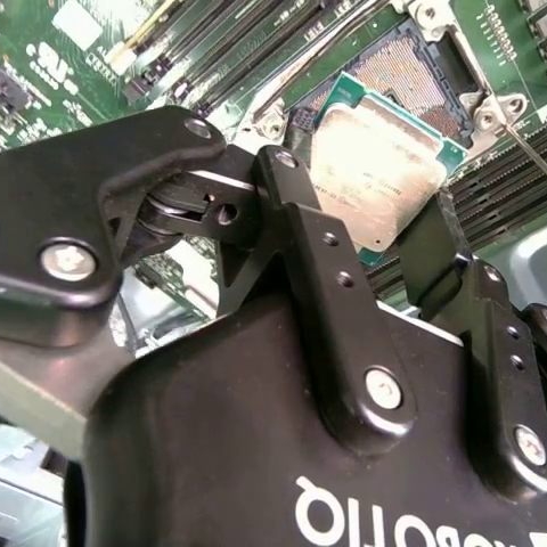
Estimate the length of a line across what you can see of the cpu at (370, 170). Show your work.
Real span ≈ 4.4 cm
Edges: (313, 134), (424, 204)
Span in pixels = √((424 − 313)² + (204 − 134)²) = 131 px
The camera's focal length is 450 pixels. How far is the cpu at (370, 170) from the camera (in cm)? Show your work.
Depth = focal length × real span / span in pixels = 450 × 4.4 / 131 = 15.1 cm
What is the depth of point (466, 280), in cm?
12.4
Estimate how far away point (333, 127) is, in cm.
13.8
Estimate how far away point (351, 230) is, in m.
0.161
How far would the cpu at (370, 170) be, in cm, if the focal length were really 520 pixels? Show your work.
Depth = focal length × real span / span in pixels = 520 × 4.4 / 131 = 17.5 cm
